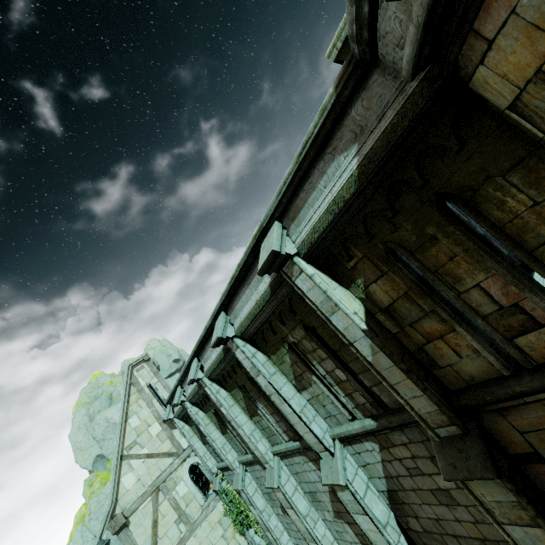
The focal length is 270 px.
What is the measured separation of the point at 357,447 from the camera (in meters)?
6.57

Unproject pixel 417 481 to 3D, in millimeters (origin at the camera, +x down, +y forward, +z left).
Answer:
(4324, 5637, -3003)

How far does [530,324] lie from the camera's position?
138 inches

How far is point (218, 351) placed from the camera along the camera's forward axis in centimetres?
891

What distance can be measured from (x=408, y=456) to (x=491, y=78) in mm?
6390

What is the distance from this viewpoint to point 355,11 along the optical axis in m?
2.62

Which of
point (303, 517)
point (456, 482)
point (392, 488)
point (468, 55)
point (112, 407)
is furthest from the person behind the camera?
point (112, 407)

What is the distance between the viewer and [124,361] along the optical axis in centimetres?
4262

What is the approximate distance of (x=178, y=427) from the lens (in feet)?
50.1

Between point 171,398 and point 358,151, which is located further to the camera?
point 171,398

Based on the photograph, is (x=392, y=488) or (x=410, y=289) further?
(x=392, y=488)

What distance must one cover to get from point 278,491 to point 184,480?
8181mm

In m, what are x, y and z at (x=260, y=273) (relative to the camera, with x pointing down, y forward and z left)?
(0.02, 5.14, 0.23)

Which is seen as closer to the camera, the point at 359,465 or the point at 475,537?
the point at 475,537

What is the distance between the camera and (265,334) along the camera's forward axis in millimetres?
7191

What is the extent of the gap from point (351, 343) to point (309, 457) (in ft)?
17.8

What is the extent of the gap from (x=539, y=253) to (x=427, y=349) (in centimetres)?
209

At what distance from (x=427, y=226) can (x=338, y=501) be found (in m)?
8.35

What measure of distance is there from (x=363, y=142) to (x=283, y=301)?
360 cm

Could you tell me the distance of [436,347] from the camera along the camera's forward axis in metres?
4.42

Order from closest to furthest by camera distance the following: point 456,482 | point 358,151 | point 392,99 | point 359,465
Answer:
1. point 392,99
2. point 358,151
3. point 456,482
4. point 359,465

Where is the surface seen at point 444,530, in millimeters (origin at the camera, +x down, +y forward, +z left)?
(5273, 5578, -3530)

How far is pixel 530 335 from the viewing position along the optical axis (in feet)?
11.6
